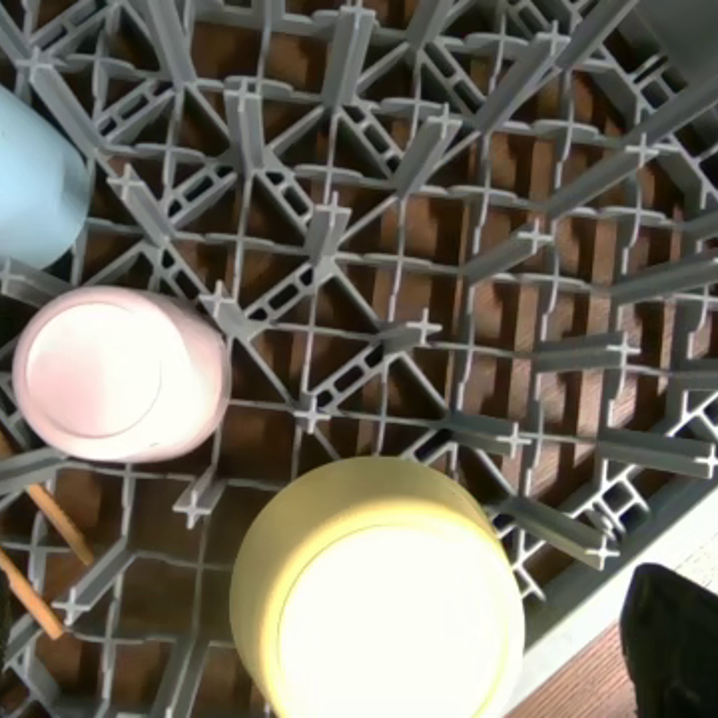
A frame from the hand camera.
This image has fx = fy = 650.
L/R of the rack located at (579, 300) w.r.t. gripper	right
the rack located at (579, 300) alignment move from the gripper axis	right 13.7 cm; down 4.1 cm
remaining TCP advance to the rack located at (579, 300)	24.5 cm
